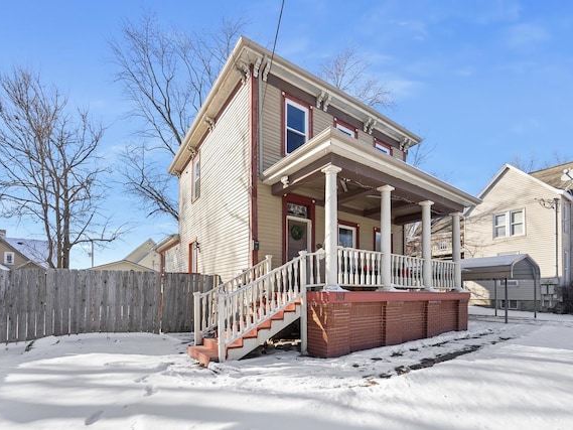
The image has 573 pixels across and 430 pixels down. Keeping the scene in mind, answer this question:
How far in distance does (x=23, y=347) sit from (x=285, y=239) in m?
5.96

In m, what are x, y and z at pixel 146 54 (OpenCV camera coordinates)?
(-8.18, -9.37, 20.16)

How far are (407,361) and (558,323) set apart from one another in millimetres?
8943

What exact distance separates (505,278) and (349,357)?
8288mm

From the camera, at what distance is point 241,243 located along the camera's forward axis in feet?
28.4

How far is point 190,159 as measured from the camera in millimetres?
14347

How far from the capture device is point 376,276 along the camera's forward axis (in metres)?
8.02

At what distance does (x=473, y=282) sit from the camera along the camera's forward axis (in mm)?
19462

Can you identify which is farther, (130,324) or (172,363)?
(130,324)

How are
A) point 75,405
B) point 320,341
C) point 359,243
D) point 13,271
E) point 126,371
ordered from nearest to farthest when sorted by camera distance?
point 75,405
point 126,371
point 320,341
point 13,271
point 359,243

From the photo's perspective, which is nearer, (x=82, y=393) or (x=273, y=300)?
(x=82, y=393)

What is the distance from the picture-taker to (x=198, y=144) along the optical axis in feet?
43.4

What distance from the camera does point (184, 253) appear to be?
15.1 metres

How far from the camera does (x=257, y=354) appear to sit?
6.31m

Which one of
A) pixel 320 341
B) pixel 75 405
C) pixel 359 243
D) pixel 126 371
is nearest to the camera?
pixel 75 405

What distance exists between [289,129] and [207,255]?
508 cm

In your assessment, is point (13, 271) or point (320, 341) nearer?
point (320, 341)

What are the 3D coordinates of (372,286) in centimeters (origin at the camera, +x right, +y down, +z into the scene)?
(188, 157, 737)

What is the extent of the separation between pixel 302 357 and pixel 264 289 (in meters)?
1.98

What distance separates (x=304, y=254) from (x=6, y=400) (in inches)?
181

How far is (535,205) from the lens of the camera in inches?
690

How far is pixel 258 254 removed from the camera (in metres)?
8.13

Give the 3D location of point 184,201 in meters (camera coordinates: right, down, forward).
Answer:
(-4.55, -0.59, 15.37)
